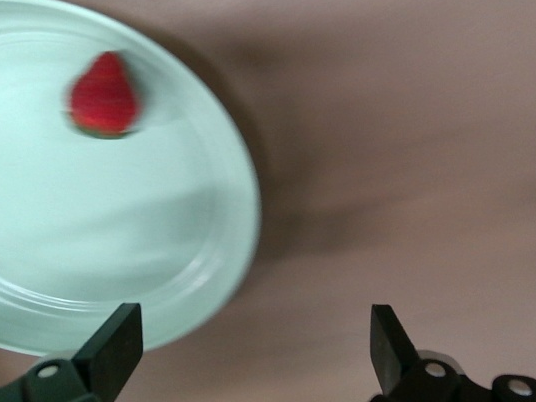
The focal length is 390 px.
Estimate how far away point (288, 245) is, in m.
0.23
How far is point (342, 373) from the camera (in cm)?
28.5
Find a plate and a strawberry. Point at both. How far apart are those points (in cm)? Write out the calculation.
Plate: pixel (80, 224), depth ≈ 21.7 cm
Strawberry: pixel (104, 104), depth ≈ 16.8 cm
Gap across the image ≈ 7.0 cm
Depth gap = 21.7 − 16.8 = 4.9 cm
Straight-line distance = √(gap across the image² + depth gap²) = √(7.0² + 4.9²) = 8.5 cm
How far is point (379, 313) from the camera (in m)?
0.14
